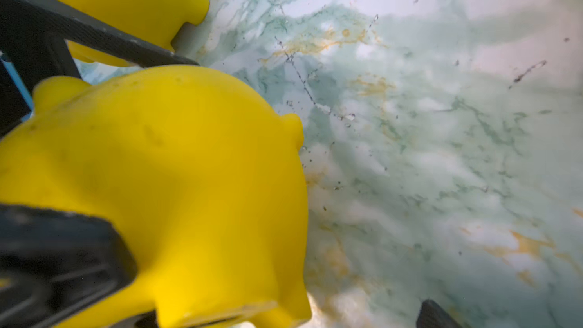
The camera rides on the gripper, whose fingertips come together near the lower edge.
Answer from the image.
fingertip-to-belly plug at (126,327) distance: 54 millimeters
